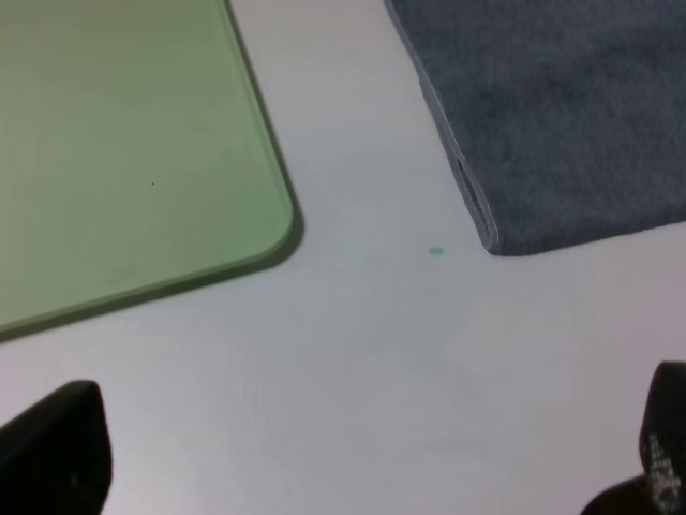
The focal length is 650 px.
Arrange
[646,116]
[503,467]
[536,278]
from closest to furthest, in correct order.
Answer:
[503,467]
[536,278]
[646,116]

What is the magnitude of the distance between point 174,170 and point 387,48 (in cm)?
19.0

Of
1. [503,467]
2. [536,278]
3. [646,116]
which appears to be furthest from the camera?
[646,116]

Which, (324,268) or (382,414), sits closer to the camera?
(382,414)

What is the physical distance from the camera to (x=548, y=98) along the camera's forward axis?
0.468m

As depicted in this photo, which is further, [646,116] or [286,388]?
[646,116]

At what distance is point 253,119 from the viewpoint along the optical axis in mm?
471

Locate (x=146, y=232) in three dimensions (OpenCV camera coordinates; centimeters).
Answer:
(-12.7, -1.4, 42.5)

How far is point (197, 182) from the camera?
444 millimetres

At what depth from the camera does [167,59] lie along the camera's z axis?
1.663 feet

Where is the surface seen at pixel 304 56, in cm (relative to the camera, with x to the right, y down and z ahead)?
(-2.8, -15.3, 50.7)

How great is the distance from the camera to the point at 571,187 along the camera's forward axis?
427 millimetres

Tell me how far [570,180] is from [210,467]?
0.934 feet

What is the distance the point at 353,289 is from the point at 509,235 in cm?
10.3

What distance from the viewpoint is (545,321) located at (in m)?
0.383

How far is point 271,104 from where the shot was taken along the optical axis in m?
0.482

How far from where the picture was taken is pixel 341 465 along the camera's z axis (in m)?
0.345

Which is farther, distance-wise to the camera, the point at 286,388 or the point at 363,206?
the point at 363,206

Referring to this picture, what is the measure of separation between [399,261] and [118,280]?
17.5cm

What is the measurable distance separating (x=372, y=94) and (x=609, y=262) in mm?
203

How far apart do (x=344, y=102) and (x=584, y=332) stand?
0.232 m

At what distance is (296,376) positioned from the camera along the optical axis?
1.220ft

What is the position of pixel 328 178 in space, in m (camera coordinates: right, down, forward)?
(-0.009, -0.052, 0.444)
